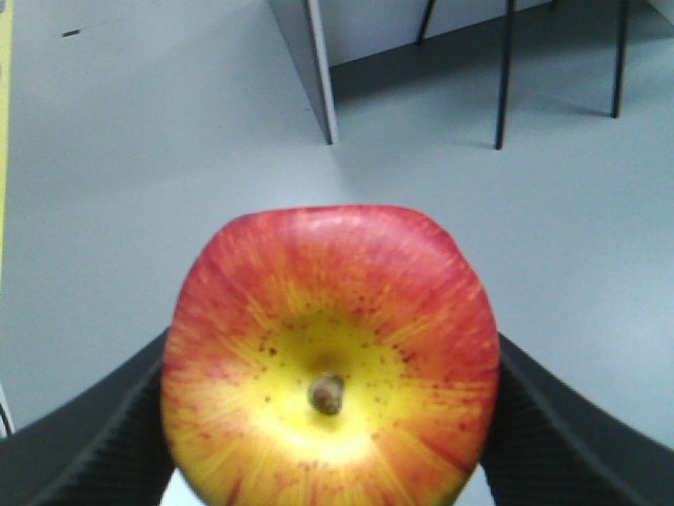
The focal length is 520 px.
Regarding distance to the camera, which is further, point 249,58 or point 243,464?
point 249,58

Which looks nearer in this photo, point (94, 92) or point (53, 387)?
point (53, 387)

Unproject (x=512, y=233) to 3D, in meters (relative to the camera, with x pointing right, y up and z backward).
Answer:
(0.449, 0.006, -1.324)

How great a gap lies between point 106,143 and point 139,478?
67.38 inches

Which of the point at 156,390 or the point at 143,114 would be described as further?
the point at 143,114

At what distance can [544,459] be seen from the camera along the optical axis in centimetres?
9.3

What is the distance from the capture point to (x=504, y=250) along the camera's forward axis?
1301 millimetres

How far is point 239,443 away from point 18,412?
1.400 metres

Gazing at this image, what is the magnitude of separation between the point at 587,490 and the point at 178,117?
1.723 metres

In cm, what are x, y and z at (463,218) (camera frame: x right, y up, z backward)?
(33.6, 4.5, -136.4)

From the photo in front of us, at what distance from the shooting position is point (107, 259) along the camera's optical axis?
1414 mm

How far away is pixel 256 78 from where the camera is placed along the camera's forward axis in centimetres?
172.1

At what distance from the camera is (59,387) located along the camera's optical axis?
1.244 m

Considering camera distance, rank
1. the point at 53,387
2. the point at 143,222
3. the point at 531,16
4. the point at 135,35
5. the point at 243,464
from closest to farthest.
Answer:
the point at 243,464 < the point at 53,387 < the point at 143,222 < the point at 531,16 < the point at 135,35

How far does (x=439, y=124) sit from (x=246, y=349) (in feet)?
4.960

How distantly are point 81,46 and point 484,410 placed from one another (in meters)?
2.159

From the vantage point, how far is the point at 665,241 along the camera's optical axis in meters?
1.268

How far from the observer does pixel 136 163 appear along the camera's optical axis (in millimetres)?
1580

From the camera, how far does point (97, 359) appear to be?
1274 mm

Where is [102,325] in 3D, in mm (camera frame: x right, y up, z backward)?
(-585, -225, -1317)

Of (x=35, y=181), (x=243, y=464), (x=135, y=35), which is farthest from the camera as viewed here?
(x=135, y=35)

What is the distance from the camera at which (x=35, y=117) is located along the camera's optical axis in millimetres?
1742

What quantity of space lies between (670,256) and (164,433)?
55.60 inches
